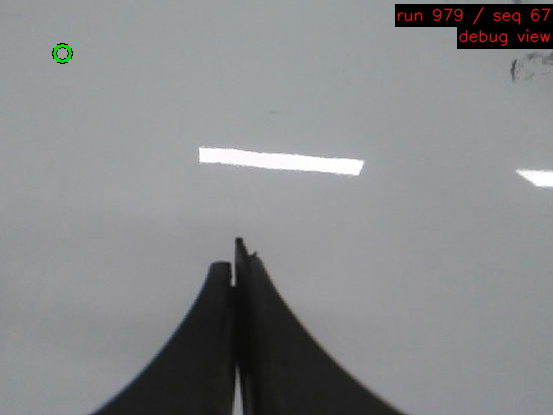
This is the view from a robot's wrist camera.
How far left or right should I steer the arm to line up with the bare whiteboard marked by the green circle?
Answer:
Left by 4.6 inches.
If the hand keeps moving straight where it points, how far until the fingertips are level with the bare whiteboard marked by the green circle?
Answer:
About 9.3 inches.
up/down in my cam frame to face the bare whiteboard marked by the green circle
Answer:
Up.
